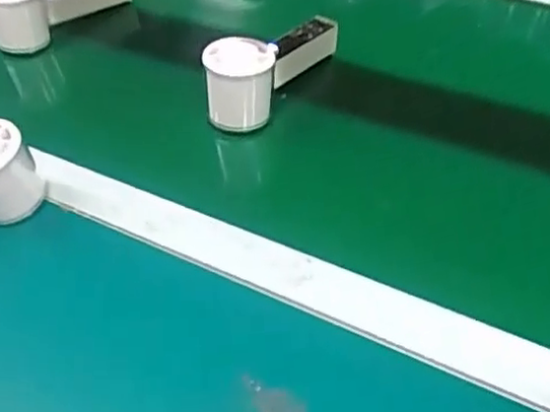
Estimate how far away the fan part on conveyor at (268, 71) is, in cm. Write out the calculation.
Endpoints: (201, 53), (334, 53)
Actual span ~ 11.4 cm
Span in the image = 334 - 201 = 133 px
Focal length ~ 680 px
Depth = focal length * actual span / span in the image = 680 * 11.4 / 133 = 58.3 cm
